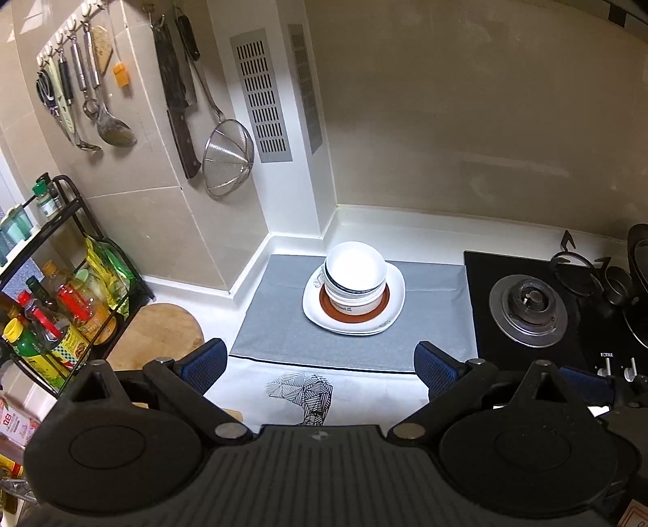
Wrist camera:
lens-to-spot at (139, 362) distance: 605 mm.
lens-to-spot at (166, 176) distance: 469 mm.
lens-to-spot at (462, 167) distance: 664 mm.
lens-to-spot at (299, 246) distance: 797 mm.
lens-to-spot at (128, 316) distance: 700 mm.
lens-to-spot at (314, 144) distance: 655 mm.
